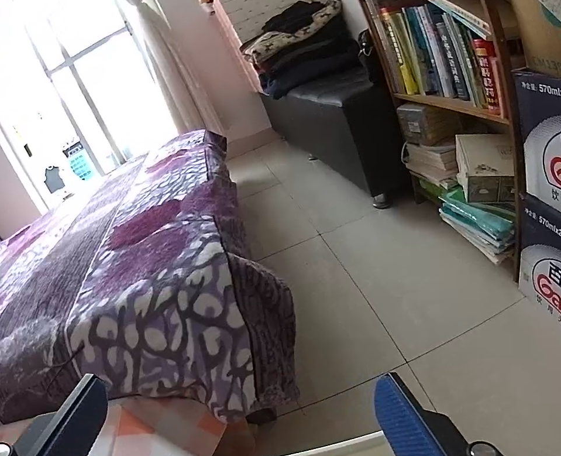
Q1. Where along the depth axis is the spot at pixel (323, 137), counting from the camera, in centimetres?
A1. Somewhere near 134.0 centimetres.

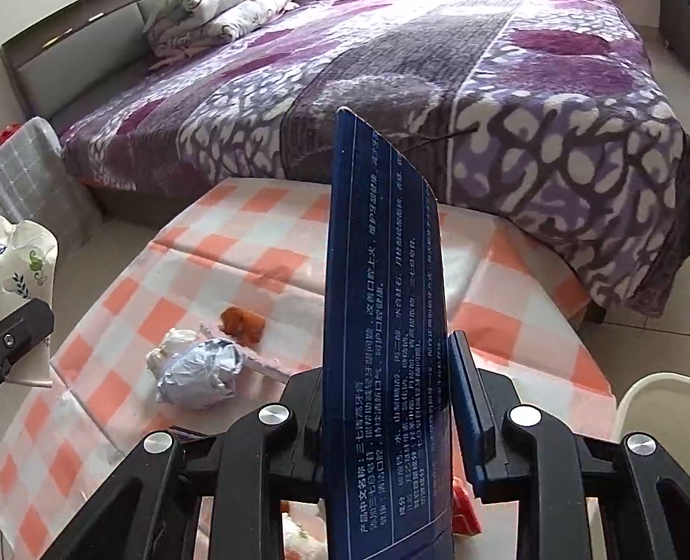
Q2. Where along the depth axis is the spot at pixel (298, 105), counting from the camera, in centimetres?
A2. Somewhere near 54.0 centimetres.

